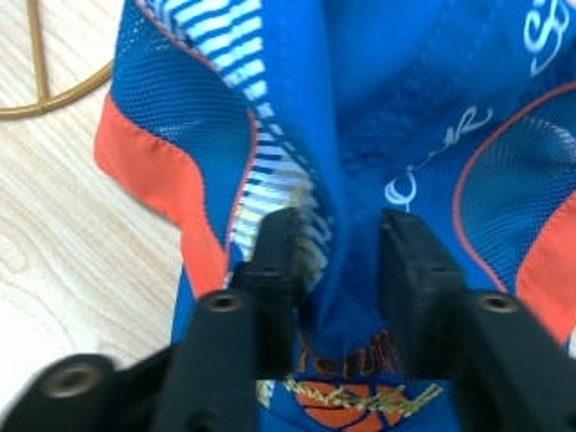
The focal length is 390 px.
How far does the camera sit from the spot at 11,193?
19.5 centimetres.
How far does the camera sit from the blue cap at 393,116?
9.1 centimetres.
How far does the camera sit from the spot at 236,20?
7.3 centimetres.
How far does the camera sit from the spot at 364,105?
8.6 centimetres.
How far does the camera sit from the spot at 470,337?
6.0 centimetres.
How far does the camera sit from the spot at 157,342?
17.2 centimetres.
